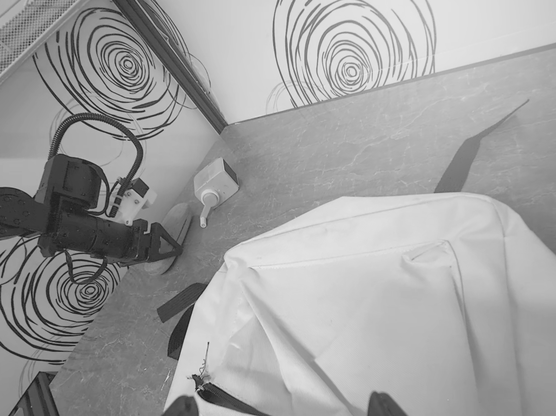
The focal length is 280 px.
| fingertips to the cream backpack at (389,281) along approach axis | 15 centimetres |
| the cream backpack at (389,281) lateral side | Right |
